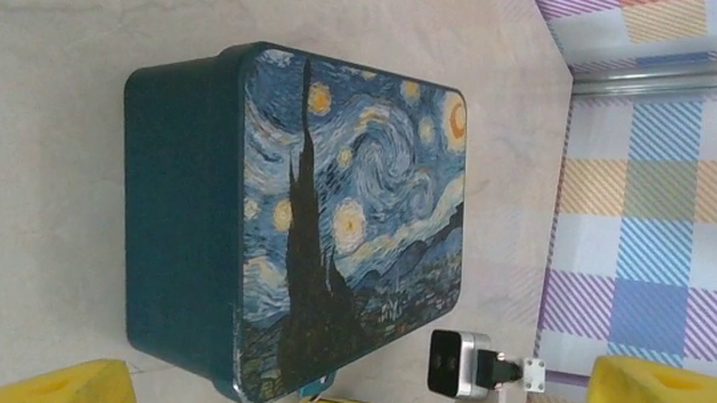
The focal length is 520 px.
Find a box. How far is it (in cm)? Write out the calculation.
Location: (297, 176)
Edge pixels: (295, 51), (295, 390)
Size in pixels = 390 − 51 = 339 px
Actual size ≈ 12.7 cm
Distance from the camera = focal length × actual size / size in pixels = 520 × 12.7 / 339 = 19.5 cm
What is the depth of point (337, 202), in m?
0.213
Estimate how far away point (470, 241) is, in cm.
49.8
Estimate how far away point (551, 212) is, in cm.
70.3
